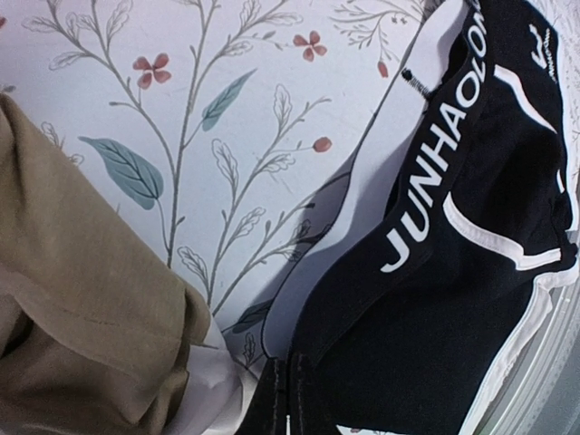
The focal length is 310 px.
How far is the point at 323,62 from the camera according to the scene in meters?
0.115

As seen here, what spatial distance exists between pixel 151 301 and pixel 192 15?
10.2cm

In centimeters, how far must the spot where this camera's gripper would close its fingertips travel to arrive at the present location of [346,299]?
3.4

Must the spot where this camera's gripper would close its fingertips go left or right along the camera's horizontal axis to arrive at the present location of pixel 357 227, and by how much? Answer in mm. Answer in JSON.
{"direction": "right", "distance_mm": 28}

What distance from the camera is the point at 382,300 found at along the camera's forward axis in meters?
0.121

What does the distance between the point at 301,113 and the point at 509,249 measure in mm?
138

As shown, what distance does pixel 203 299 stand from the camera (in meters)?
0.099

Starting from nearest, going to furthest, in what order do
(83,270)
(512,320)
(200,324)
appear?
(83,270) → (200,324) → (512,320)

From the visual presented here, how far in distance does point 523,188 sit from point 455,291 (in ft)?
0.272

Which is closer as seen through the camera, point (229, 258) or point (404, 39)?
point (229, 258)

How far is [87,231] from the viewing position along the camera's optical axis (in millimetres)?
77

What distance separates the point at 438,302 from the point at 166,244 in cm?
12.2

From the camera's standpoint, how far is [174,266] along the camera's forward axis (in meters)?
0.100

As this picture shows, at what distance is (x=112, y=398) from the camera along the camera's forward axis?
80 millimetres

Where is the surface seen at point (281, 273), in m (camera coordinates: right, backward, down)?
(-0.002, -0.113, 0.022)

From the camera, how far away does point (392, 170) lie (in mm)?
128

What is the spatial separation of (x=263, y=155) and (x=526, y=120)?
18.6 centimetres

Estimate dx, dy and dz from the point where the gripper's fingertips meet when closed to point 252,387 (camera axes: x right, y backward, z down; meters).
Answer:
(-0.014, -0.017, 0.018)

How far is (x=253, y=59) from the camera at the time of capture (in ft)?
0.345

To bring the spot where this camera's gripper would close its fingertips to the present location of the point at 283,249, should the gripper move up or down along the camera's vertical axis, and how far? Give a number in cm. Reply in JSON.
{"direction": "up", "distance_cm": 3.8}

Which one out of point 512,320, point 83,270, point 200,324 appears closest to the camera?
point 83,270

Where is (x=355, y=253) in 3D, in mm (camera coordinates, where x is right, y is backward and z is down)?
(26, -113, 15)

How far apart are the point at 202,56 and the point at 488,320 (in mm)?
198

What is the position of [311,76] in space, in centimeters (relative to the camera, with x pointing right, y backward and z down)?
(0.9, -11.3, -5.4)

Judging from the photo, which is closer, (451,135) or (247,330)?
(247,330)

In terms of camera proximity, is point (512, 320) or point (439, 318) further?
point (512, 320)

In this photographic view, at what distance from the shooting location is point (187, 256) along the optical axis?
101 mm
